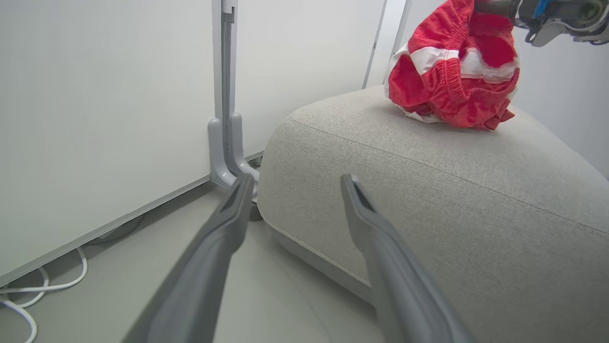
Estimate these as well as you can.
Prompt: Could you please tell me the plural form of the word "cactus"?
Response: Cacti or cactuses

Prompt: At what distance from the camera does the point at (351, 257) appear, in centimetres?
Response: 37.8 cm

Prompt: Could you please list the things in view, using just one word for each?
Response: Gripper, ottoman, cloth, cable, floor, panels

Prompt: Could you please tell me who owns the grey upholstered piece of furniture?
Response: Sorry, the photo can't tell.

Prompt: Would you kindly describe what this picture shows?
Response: A view past two grey gripper fingers shows a grey upholstered seat with a crumpled red and white cloth on top, next to white panels and with white cables on the floor at the left.

